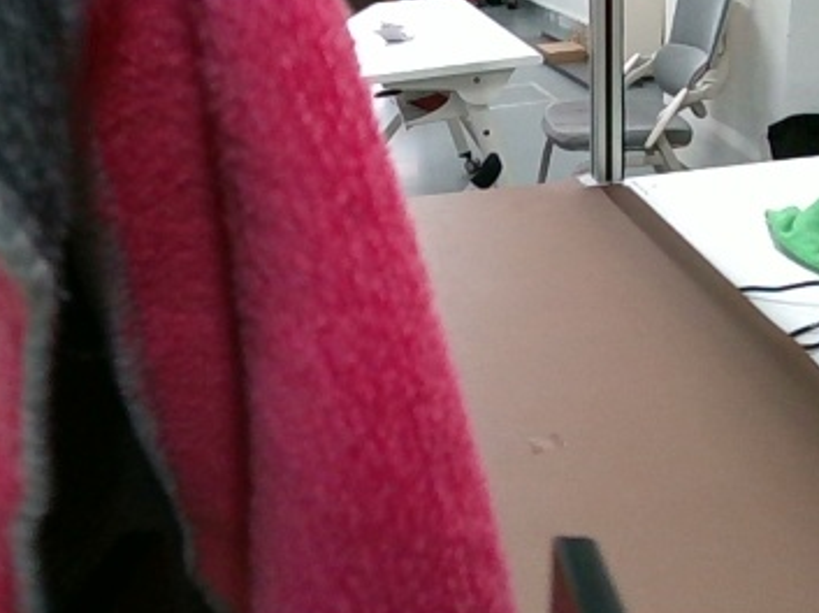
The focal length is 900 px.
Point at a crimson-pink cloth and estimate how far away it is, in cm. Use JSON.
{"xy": [272, 316], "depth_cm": 11.1}
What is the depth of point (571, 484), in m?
0.724
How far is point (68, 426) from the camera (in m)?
0.120
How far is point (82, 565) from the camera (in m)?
0.131
